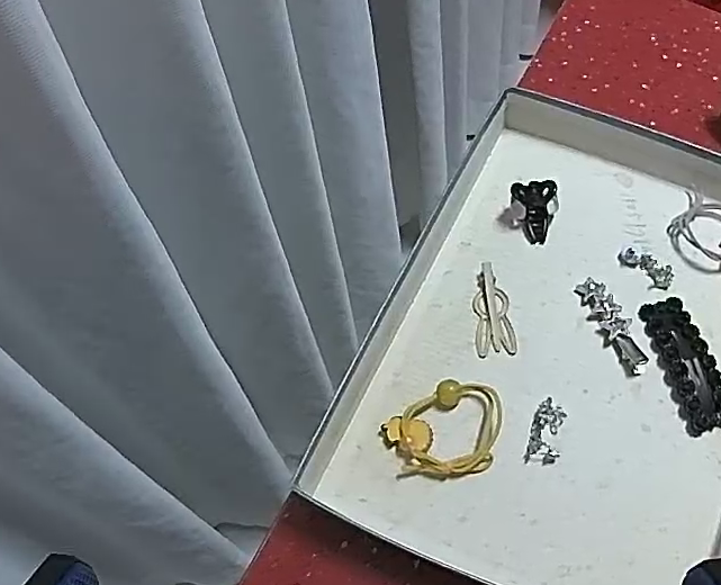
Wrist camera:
### Estimate how far from the lens the surface at (502, 466) is.
The camera is 33.8 cm from the surface at (502, 466).

### Let me know how far beyond the surface at (425, 534) the surface at (575, 168) sits along the viewing direction.
It's 11.0 cm deeper.

### Please tell me the depth of the surface at (596, 28) as seen from the camera.
It's roughly 52.5 cm from the lens.

### Compute the depth of the surface at (431, 533) in camera coordinates.
The camera is 32.5 cm from the surface at (431, 533).

### Along the viewing direction, how far away is the surface at (160, 65)?
About 38.0 cm from the camera.

